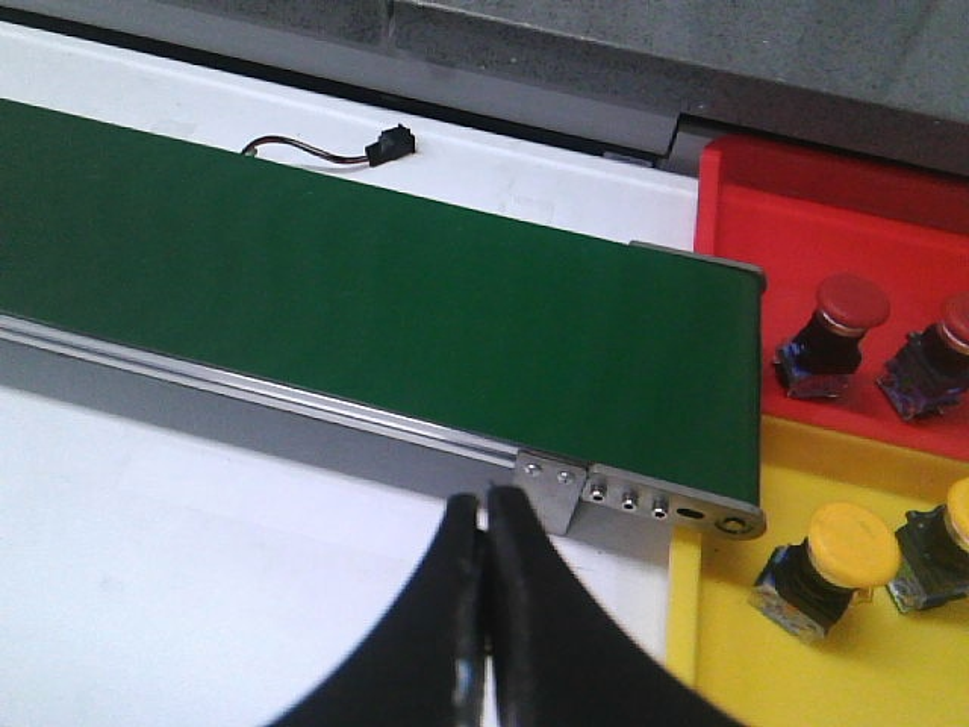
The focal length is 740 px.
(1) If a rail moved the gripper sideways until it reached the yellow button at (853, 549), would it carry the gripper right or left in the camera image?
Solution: right
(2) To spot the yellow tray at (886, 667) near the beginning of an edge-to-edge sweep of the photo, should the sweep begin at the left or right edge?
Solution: right
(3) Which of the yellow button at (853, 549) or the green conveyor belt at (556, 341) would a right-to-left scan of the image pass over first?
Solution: the yellow button
